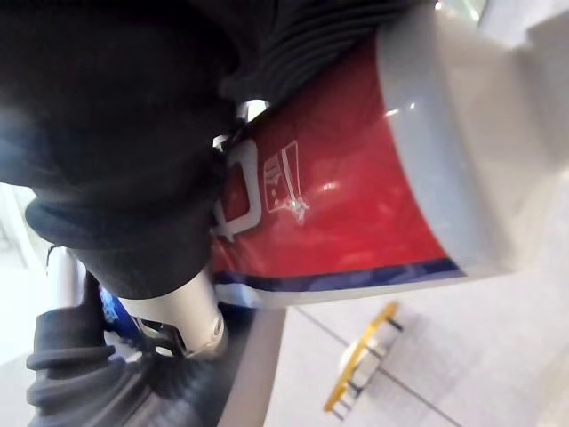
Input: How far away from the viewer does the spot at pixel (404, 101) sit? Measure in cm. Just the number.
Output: 4.4
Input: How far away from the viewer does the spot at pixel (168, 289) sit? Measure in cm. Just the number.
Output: 8.2
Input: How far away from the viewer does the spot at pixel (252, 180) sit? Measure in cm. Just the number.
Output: 8.1
